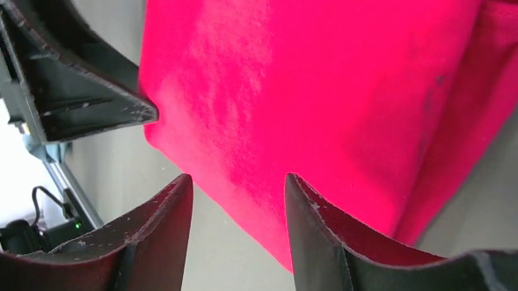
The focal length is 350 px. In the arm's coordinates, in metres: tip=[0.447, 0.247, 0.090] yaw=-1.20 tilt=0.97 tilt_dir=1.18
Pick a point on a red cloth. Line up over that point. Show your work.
Red cloth: pixel (317, 51)
Where the gripper would land: (302, 156)
Error right in the image ≈ -0.001 m
Error up in the image ≈ 0.054 m
Image right, in the arm's axes = (cos(yaw), sin(yaw)) = (cos(-1.20), sin(-1.20)) = (0.362, -0.932)
Image up, in the arm's axes = (-sin(yaw), cos(yaw)) = (0.932, 0.362)
Move = error right × image right + error up × image up = -0.001 × (0.362, -0.932) + 0.054 × (0.932, 0.362) = (0.050, 0.020) m
Goal = tip + move = (0.447, 0.247) + (0.050, 0.020) = (0.497, 0.267) m
Length of the move = √(0.050² + 0.020²) = 0.054 m
Lined up already (within 0.02 m)? 0.054 ≥ 0.02, so no
